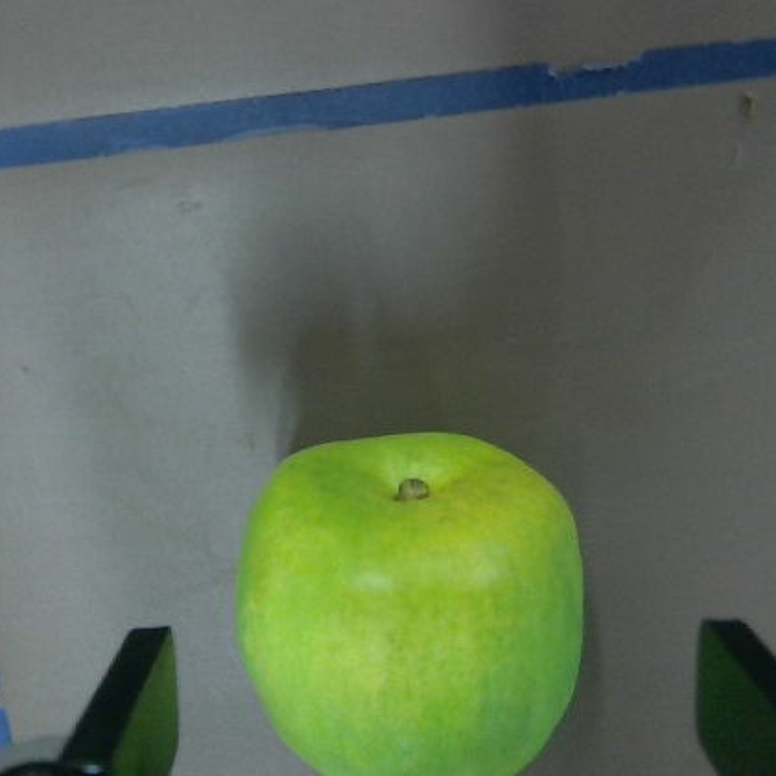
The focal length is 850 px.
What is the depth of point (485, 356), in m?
0.224
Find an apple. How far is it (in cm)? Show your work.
Pixel: (410, 620)
Endpoints: (238, 604), (581, 604)
Size in the image = 581 - 238 = 343 px
True size ≈ 7.5 cm
Distance = focal length · true size / size in the image = 850 · 7.5 / 343 = 18.6 cm
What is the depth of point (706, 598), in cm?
24.0
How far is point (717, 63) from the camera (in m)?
0.207
